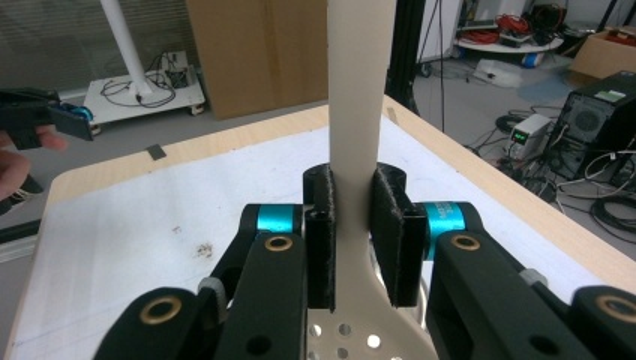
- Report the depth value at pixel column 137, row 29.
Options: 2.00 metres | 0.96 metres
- 2.00 metres
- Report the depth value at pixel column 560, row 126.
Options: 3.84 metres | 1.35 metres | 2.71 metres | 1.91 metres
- 1.35 metres
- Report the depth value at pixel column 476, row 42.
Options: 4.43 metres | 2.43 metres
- 2.43 metres
